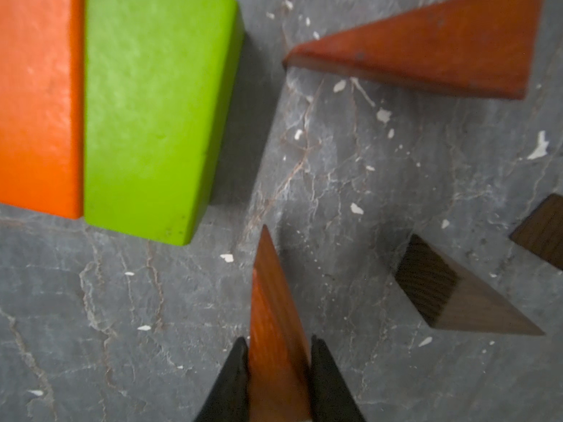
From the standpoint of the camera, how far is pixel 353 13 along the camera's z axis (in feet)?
0.26

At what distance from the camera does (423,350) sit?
0.15 metres

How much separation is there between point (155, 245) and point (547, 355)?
262mm

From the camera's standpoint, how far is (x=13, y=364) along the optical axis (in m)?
0.13

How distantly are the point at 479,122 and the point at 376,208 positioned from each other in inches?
1.99

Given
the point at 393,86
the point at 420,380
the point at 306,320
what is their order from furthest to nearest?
the point at 420,380, the point at 306,320, the point at 393,86

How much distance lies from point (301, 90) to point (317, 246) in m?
0.06

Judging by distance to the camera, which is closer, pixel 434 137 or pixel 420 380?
pixel 434 137

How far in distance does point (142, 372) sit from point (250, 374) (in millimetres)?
107

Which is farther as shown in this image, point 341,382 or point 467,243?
point 467,243

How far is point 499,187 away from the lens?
0.357 feet

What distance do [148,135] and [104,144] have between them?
1.1 cm

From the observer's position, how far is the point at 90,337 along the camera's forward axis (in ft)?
0.41

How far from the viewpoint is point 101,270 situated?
110 millimetres

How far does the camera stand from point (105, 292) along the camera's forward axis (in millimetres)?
115

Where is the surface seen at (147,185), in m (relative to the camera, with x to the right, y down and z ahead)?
(-0.036, -0.006, 0.066)

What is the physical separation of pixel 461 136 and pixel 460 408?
0.21m

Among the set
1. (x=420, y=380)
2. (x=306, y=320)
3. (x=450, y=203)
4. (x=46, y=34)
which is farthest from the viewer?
(x=420, y=380)

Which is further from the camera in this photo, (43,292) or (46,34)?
(43,292)

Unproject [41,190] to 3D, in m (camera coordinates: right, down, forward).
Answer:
(-0.063, -0.005, 0.064)

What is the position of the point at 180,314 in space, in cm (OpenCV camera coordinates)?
(-5.1, 4.9, 12.4)

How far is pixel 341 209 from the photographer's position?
4.21 inches

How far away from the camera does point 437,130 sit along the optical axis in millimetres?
96
